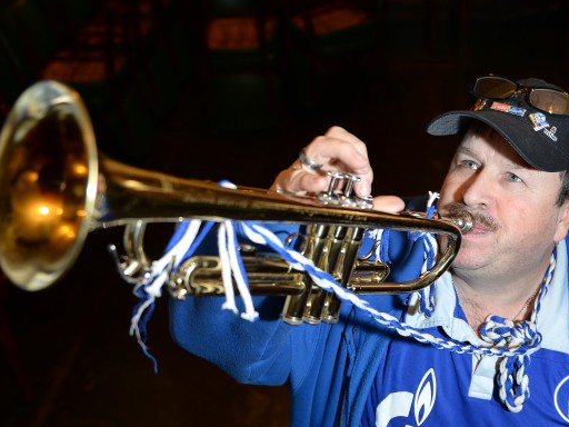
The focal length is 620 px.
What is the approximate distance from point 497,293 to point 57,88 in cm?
112

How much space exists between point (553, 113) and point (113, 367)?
2743 mm

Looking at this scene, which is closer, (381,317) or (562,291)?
(381,317)

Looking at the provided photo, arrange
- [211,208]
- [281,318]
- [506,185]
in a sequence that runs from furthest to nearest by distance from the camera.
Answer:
[506,185] > [281,318] > [211,208]

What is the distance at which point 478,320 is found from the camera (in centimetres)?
155

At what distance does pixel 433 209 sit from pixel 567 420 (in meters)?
0.59

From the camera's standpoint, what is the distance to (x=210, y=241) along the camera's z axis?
1.32 meters

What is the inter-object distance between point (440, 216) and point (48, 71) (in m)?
4.15

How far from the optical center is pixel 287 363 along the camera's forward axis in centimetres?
148

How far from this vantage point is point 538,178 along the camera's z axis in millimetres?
1423

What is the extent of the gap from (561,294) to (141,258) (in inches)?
41.7

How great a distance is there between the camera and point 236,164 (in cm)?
486

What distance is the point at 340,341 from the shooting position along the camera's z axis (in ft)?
5.17

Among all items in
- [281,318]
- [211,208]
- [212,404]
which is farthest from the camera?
[212,404]

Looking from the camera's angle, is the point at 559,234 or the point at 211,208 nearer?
the point at 211,208

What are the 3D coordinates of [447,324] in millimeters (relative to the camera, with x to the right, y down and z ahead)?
(389, 264, 1458)

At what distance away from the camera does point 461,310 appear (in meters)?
1.53

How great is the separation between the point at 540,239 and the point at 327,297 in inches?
23.9

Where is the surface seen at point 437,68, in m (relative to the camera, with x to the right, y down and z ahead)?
(1.45, -1.37, 5.91)

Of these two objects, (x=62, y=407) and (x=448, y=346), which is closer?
(x=448, y=346)

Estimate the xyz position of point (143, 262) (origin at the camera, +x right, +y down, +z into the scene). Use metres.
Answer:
(-0.23, 0.08, 1.02)

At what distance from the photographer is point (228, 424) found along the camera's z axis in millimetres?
3072

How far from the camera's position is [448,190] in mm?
1498
